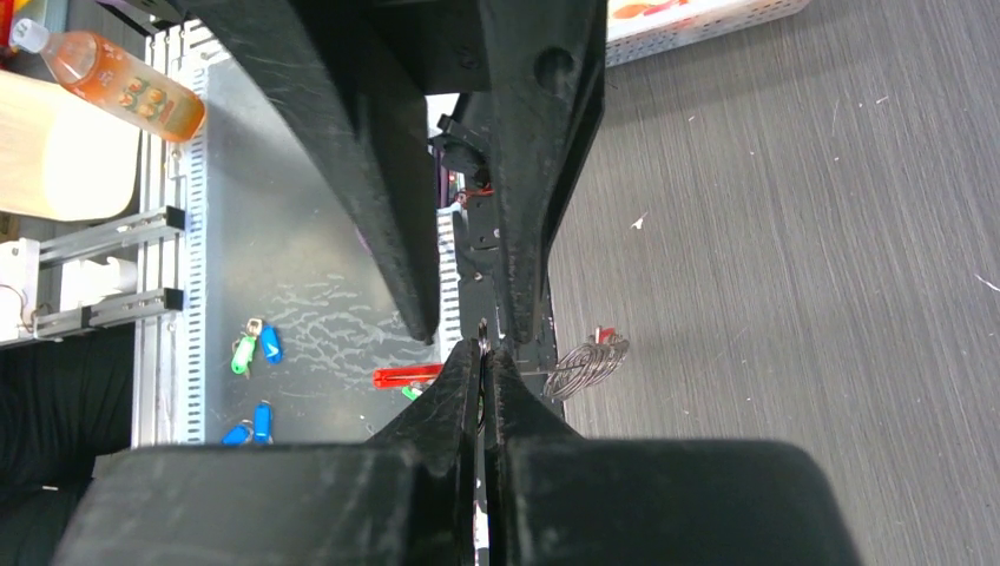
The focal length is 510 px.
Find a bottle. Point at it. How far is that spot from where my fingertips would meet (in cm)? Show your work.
Where the fingertips would meet: pixel (483, 351), depth ≈ 14.9 cm
Bottle: pixel (94, 70), depth ≈ 58.8 cm
Ahead = object depth − fingertip depth = 58.8 − 14.9 = 43.9 cm
Right of the fingertips ≈ -46.3 cm
Down from the fingertips ≈ -27.4 cm
Total distance = √(ahead² + right² + down²) = √(43.9² + (-46.3)² + (-27.4)²) = 69.4 cm
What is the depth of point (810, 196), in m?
0.476
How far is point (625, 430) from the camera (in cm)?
49.7
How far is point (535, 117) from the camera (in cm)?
10.3
